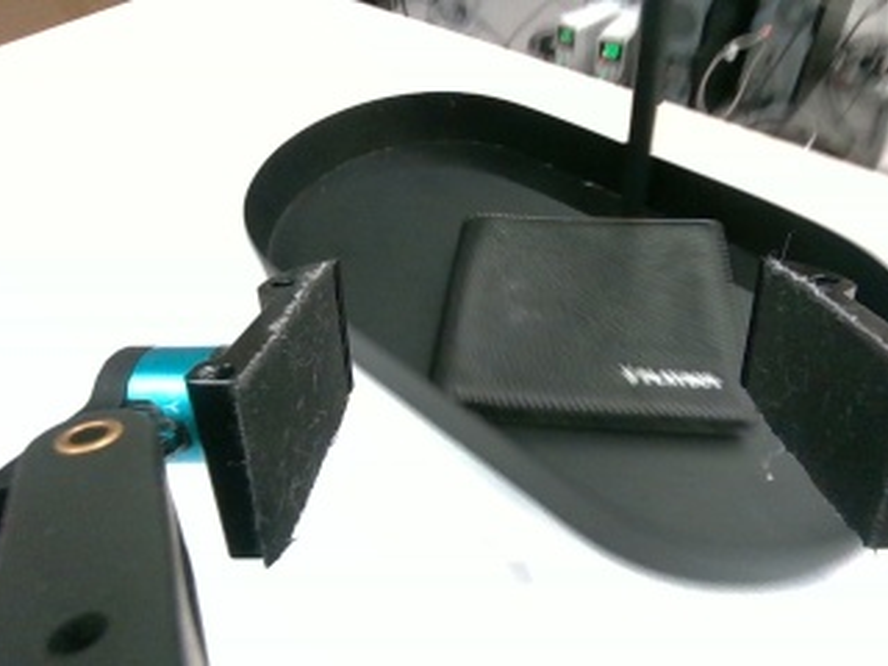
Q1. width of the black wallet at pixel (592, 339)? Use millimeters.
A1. 109 millimeters or so.

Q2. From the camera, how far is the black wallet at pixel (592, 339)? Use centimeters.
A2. The black wallet at pixel (592, 339) sits about 22.0 centimeters away.

